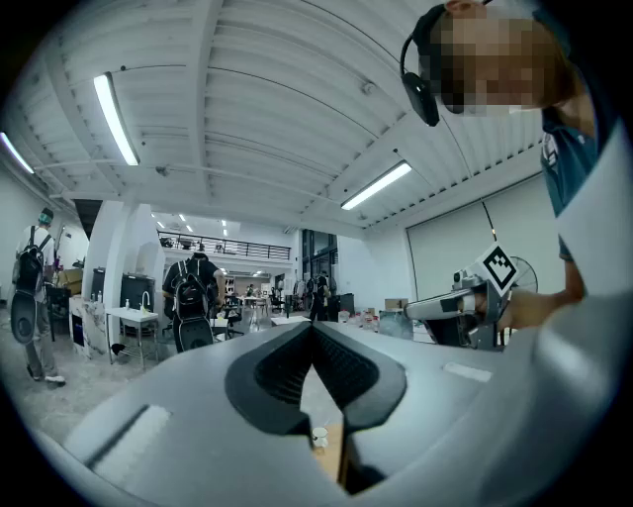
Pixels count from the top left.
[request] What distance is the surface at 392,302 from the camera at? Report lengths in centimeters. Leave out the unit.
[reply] 310
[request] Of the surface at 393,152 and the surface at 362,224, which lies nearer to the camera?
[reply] surface at 393,152
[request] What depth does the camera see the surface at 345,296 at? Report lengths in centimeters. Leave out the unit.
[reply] 376
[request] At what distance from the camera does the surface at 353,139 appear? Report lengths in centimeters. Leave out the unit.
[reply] 147
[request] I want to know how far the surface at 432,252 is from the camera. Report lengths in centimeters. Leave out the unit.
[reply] 270
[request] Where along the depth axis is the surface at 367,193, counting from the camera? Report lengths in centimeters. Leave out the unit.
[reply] 198
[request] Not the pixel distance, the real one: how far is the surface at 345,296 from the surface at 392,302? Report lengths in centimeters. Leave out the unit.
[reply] 117
